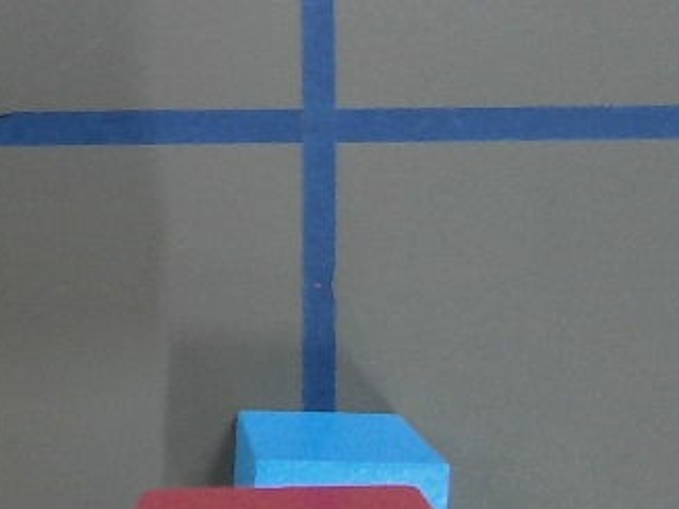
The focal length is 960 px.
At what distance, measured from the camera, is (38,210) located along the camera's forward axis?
27.2cm

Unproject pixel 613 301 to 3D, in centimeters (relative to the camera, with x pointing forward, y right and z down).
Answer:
(30.6, 8.2, 1.4)

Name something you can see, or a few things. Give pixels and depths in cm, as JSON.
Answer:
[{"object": "blue block", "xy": [340, 450], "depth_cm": 25.5}]

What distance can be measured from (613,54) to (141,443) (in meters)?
0.183

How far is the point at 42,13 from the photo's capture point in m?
0.267

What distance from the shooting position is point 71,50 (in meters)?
0.269

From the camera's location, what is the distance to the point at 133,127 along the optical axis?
0.275 metres

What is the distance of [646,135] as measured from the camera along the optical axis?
0.303m

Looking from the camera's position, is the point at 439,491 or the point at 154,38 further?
the point at 154,38

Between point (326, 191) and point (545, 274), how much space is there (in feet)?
0.234

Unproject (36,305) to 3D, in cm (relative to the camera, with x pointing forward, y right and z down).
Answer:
(27.5, -8.8, 1.5)

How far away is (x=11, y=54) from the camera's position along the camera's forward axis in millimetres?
266

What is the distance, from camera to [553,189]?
0.299 metres

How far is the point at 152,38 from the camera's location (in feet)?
0.896

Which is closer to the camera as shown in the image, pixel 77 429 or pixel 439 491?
pixel 439 491

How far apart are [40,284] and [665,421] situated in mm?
194

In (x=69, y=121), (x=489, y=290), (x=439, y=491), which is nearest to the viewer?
(x=439, y=491)

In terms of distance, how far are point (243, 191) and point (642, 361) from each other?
0.434 feet
